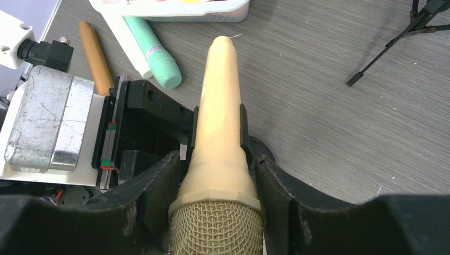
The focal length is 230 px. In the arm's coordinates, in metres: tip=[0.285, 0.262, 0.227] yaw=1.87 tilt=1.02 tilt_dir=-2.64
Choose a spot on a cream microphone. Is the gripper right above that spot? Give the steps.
Cream microphone: at (216, 219)
Going straight down, the gripper lands at: (262, 157)
Error right in the picture ≈ 0.017 m, after correcting for the viewing angle (in raw pixels, the point is left of the landing spot)
Error up in the picture ≈ -0.024 m
Picture right, in the arm's axes = (cos(yaw), sin(yaw)) = (cos(1.87), sin(1.87)) = (-0.295, 0.956)
Picture up, in the arm's axes = (-sin(yaw), cos(yaw)) = (-0.956, -0.295)
Move = error right · picture right + error up · picture up = 0.017 · (-0.295, 0.956) + (-0.024) · (-0.956, -0.295) = (0.018, 0.023) m
Target = tip + move = (0.285, 0.262) + (0.018, 0.023) = (0.303, 0.285) m
Length of the move = √(0.018² + 0.023²) = 0.029 m
Lined up (within 0.02 m)? 0.029 ≥ 0.02, so no
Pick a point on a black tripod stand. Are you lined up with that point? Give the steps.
Black tripod stand: at (421, 20)
Going straight down, the gripper lands at: (262, 157)
Error right in the picture ≈ 0.191 m
Error up in the picture ≈ 0.156 m
Picture right, in the arm's axes = (cos(yaw), sin(yaw)) = (cos(1.87), sin(1.87)) = (-0.295, 0.956)
Picture up, in the arm's axes = (-sin(yaw), cos(yaw)) = (-0.956, -0.295)
Move = error right · picture right + error up · picture up = 0.191 · (-0.295, 0.956) + 0.156 · (-0.956, -0.295) = (-0.205, 0.137) m
Target = tip + move = (0.285, 0.262) + (-0.205, 0.137) = (0.080, 0.399) m
Length of the move = √((-0.205)² + 0.137²) = 0.247 m
Lined up (within 0.02 m)? 0.247 ≥ 0.02, so no
